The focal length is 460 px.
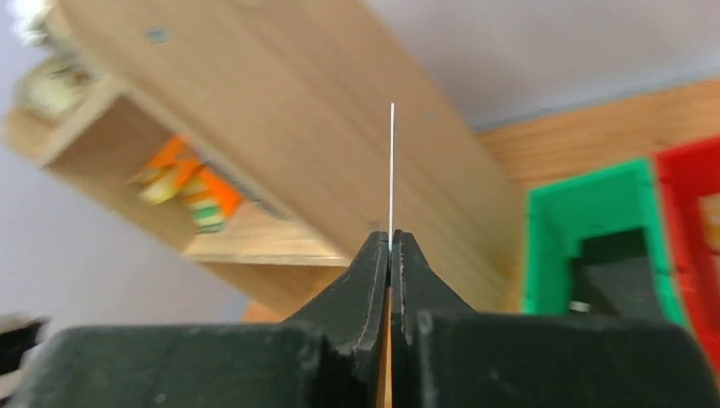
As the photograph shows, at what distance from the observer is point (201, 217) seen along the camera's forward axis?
2.166 feet

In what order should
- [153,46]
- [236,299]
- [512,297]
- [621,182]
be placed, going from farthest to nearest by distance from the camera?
[236,299], [512,297], [621,182], [153,46]

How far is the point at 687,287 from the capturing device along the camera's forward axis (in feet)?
1.023

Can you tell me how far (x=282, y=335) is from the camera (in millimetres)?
34

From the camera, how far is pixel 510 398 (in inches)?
1.20

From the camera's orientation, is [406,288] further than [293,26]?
No

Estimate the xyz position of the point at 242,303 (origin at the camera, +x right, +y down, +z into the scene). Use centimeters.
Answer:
(-23.8, 20.1, 95.3)

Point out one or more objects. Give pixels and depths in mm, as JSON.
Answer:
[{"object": "green bin", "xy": [602, 255], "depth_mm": 451}, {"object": "thin card", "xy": [391, 169], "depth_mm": 405}]

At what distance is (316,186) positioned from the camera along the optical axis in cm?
35.6

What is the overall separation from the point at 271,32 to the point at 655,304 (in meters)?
0.394

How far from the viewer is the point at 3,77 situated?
28.80 inches

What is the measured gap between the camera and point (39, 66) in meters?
0.550

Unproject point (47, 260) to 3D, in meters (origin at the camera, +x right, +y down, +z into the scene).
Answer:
(-0.495, 0.089, 0.755)

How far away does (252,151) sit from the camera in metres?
0.324

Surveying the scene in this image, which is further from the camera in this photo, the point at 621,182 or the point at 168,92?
the point at 621,182

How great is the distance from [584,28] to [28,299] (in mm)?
891

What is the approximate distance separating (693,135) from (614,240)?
149 mm

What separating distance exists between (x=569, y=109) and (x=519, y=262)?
25.2 cm
